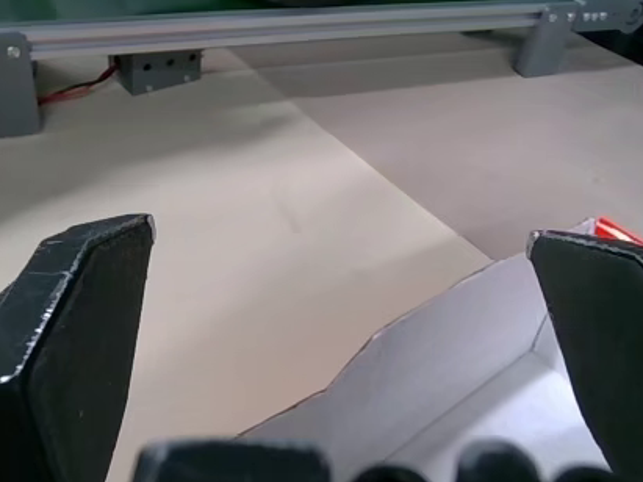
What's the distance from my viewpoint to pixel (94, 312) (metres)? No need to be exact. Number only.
0.07
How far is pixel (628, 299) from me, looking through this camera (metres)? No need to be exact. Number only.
0.08
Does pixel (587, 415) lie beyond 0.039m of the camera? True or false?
True
